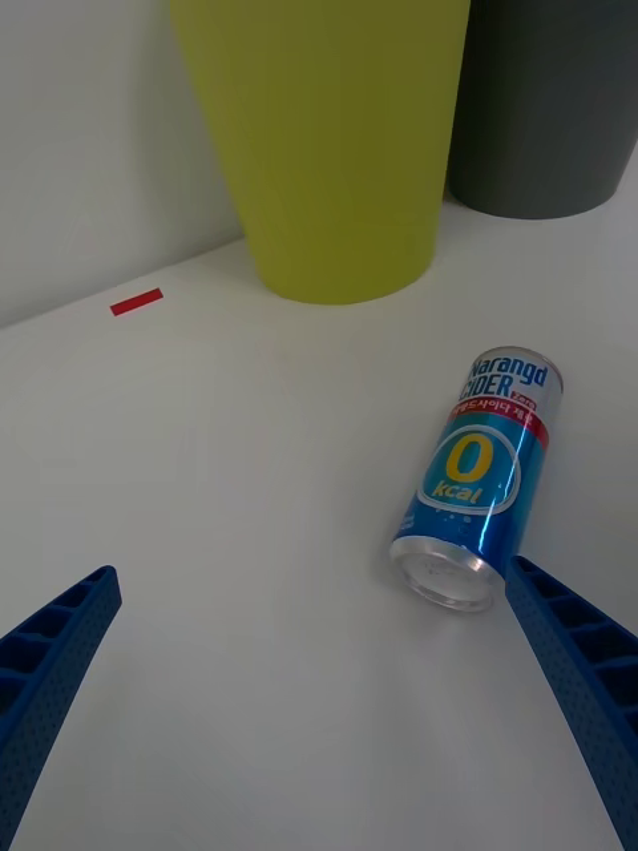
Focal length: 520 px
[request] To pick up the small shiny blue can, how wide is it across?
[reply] 4.8 cm
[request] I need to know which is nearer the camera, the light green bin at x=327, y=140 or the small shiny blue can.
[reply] The small shiny blue can
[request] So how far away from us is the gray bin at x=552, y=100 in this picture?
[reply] 40.1 cm
